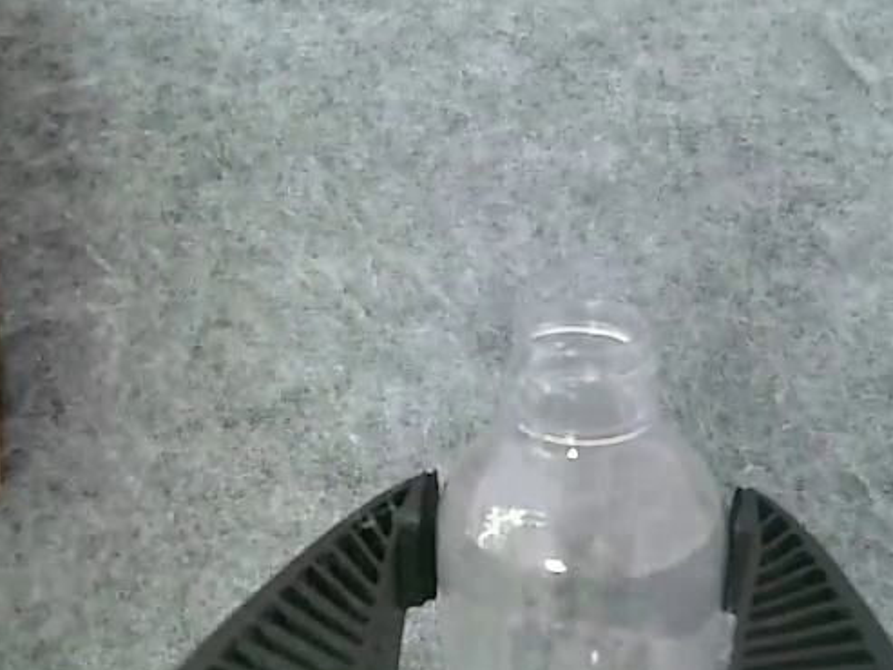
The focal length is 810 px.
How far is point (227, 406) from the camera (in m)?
0.201
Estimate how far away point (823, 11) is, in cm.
25.2
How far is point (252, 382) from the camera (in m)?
0.203
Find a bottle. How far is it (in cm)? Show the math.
Position in the image: (535, 596)
Endpoints: (439, 555), (725, 555)
Apparent size = 725 − 439 = 286 px
True size ≈ 4.5 cm
Depth = focal length × true size ÷ apparent size = 810 × 4.5 ÷ 286 = 12.7 cm
